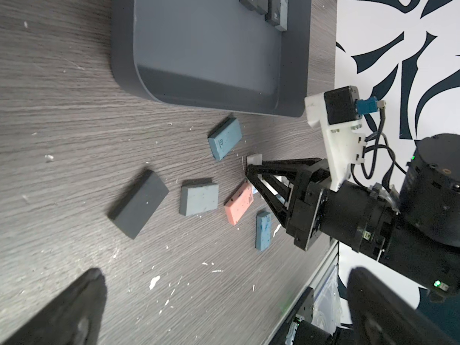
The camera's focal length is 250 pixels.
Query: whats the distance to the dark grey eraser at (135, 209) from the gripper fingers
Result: around 11.9 cm
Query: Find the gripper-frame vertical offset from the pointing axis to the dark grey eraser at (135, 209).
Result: 4.4 cm down
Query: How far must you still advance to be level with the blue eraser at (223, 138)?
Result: around 18.1 cm
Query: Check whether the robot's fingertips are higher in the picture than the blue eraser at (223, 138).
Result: no
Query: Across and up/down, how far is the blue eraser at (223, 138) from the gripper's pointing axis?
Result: 0.3 cm to the right; 3.3 cm down
